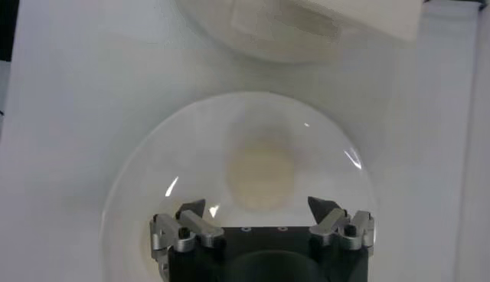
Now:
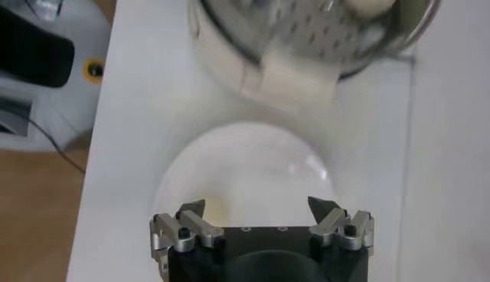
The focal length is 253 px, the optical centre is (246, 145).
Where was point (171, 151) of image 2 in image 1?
[133, 137]
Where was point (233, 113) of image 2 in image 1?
[225, 80]
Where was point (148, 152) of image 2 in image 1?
[96, 140]
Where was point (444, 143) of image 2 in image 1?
out of view
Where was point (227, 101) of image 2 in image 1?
[217, 62]
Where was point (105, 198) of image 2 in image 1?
[30, 210]
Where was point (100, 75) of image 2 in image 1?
hidden
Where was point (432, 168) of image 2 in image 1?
out of view
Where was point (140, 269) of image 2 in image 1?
out of view
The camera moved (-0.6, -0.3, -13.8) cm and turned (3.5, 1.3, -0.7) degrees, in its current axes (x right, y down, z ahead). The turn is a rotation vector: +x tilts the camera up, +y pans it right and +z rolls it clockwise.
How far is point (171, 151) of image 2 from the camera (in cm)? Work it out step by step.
Match in image 1: (133, 137)
Lens distortion: small
Without the rotation = (133, 137) rotated by (-3.5, -1.3, 0.7) degrees = (126, 151)
Parallax in x = 126 - 171 = -45 px
Pixels from centre = 126 - 246 = -120 px
Depth = (focal length * move right - pixels from centre * move ahead) / parallax = (253 * (-0.6) - (-120) * (-13.8)) / (-45) = (-151.8 - 1656) / (-45) = -1807.8 / (-45) = 40.2 cm
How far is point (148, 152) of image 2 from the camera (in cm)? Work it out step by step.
Match in image 1: (96, 140)
Lens distortion: small
Without the rotation = (96, 140) rotated by (-3.5, -1.3, 0.7) degrees = (88, 154)
Parallax in x = 88 - 148 = -60 px
Pixels from centre = 88 - 246 = -158 px
Depth = (focal length * move right - pixels from centre * move ahead) / parallax = (253 * (-0.6) - (-158) * (-13.8)) / (-60) = (-151.8 - 2180.4) / (-60) = -2332.2 / (-60) = 38.9 cm
